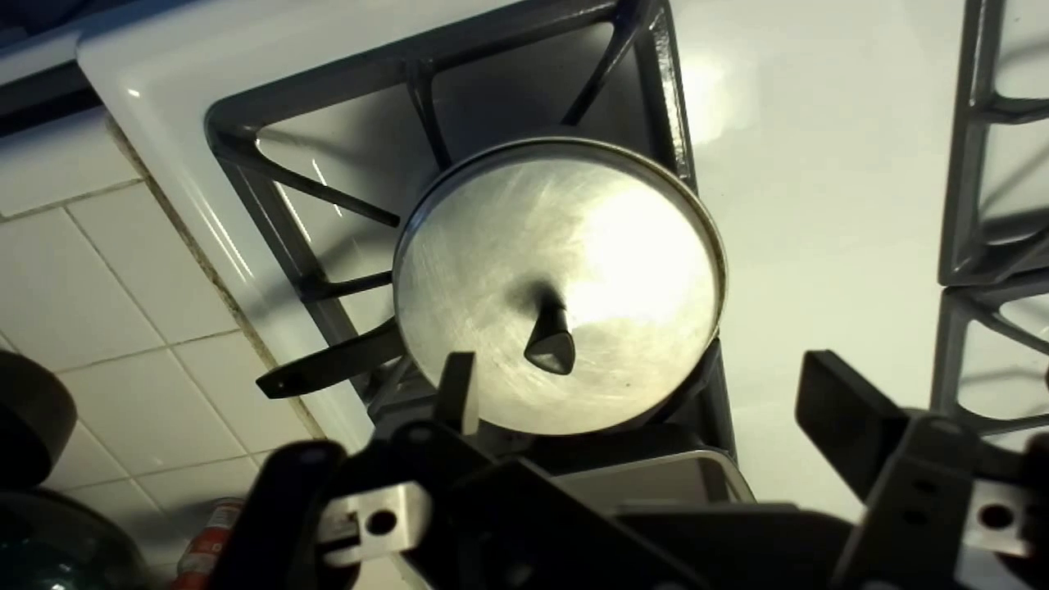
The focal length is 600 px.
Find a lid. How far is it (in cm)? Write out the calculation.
Pixel: (492, 238)
Edges: (431, 193), (687, 374)
Size in the image = √((687 − 431)² + (374 − 193)²) = 314 px
Physical size ≈ 15.3 cm
Distance from the camera = focal length × physical size ÷ size in the image = 600 × 15.3 ÷ 314 = 29.2 cm
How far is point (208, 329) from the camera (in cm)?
41.7
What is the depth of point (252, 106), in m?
0.332
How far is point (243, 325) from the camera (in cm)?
41.8
